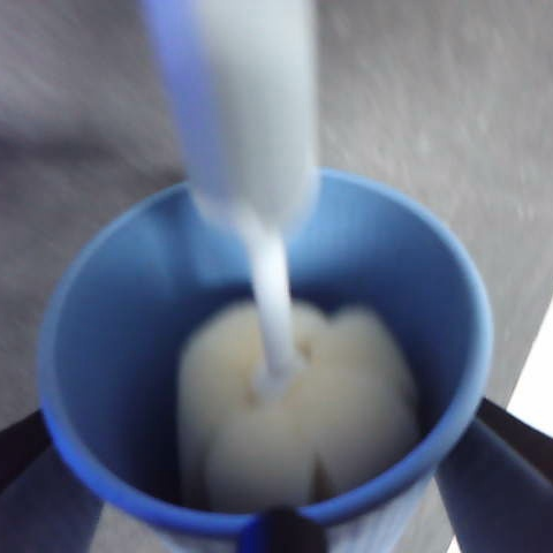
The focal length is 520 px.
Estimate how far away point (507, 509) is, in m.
0.091
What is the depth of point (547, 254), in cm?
57.7
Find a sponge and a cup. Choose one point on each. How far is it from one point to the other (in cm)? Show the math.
Sponge: pixel (294, 403), depth ≈ 11.0 cm
Cup: pixel (128, 347), depth ≈ 11.1 cm
Difference in the image plane ≈ 3.7 cm
Depth difference = 11.1 − 11.0 = 0.1 cm
Straight-line distance = √(difference in the image plane² + depth difference²) = √(3.7² + 0.1²) = 3.7 cm
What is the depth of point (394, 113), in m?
0.271
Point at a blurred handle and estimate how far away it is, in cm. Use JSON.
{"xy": [236, 104], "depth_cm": 8.8}
